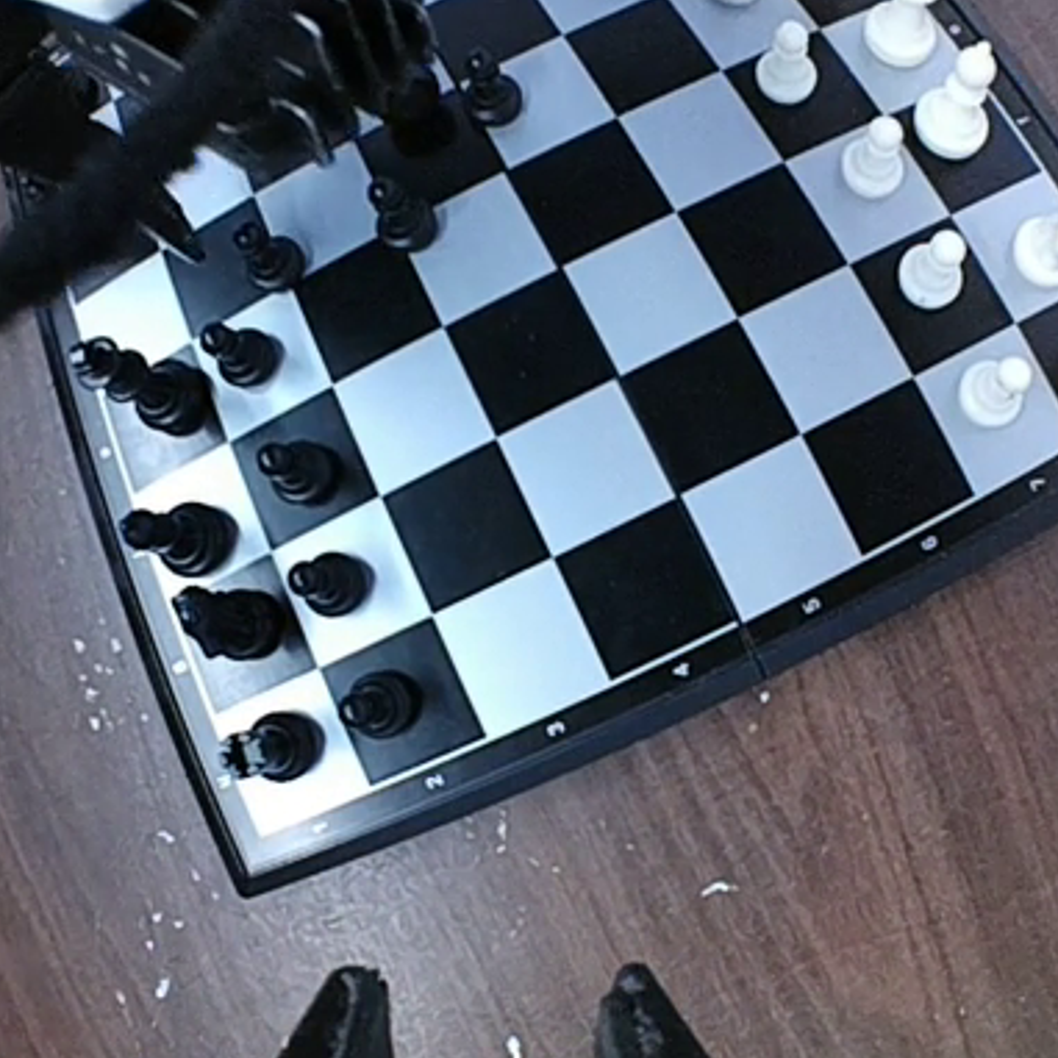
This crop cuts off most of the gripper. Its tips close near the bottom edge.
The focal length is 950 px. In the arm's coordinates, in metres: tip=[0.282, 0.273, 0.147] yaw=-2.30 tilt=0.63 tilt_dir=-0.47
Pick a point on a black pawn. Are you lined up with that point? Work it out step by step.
Black pawn: pixel (334, 578)
Spot straight below the gripper: (592, 822)
Error right in the image ≈ -0.057 m
Error up in the image ≈ 0.061 m
Image right, in the arm's axes = (cos(yaw), sin(yaw)) = (cos(-2.30), sin(-2.30)) = (-0.666, -0.746)
Image up, in the arm's axes = (-sin(yaw), cos(yaw)) = (0.746, -0.666)
Move = error right × image right + error up × image up = -0.057 × (-0.666, -0.746) + 0.061 × (0.746, -0.666) = (0.083, 0.002) m
Goal = tip + move = (0.282, 0.273) + (0.083, 0.002) = (0.365, 0.275) m
Distance to move = √(0.083² + 0.002²) = 0.083 m
Lined up (within 0.02 m)? 0.083 ≥ 0.02, so no
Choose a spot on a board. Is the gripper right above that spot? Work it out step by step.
Board: pixel (648, 431)
Spot straight below the gripper: (592, 822)
Error right in the image ≈ 0.018 m
Error up in the image ≈ 0.092 m
Image right, in the arm's axes = (cos(yaw), sin(yaw)) = (cos(-2.30), sin(-2.30)) = (-0.666, -0.746)
Image up, in the arm's axes = (-sin(yaw), cos(yaw)) = (0.746, -0.666)
Move = error right × image right + error up × image up = 0.018 × (-0.666, -0.746) + 0.092 × (0.746, -0.666) = (0.057, -0.075) m
Goal = tip + move = (0.282, 0.273) + (0.057, -0.075) = (0.339, 0.198) m
Distance to move = √(0.057² + (-0.075)²) = 0.094 m
Lined up (within 0.02 m)? 0.094 ≥ 0.02, so no
